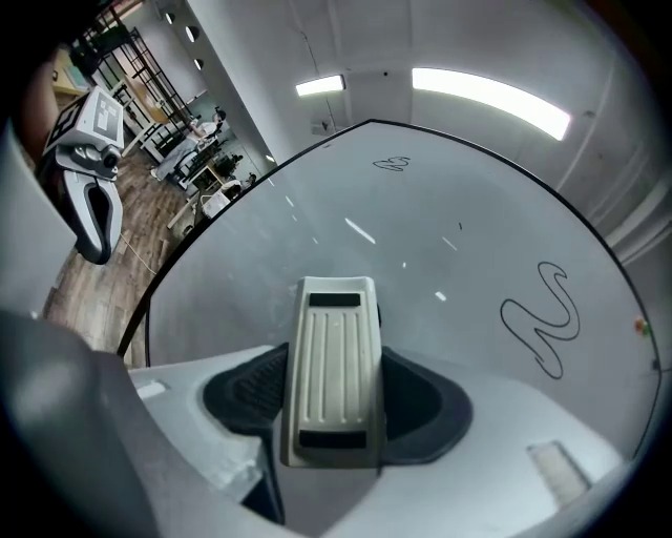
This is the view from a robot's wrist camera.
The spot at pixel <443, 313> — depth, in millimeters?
approximately 133 millimeters
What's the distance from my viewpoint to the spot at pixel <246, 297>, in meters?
approximately 0.198 meters
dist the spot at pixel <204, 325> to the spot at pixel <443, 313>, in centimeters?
approximately 31.8 centimeters
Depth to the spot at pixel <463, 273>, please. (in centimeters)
approximately 14.4 centimeters
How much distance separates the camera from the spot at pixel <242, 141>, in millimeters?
approximately 3393 millimeters
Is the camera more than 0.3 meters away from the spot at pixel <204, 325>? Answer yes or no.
no
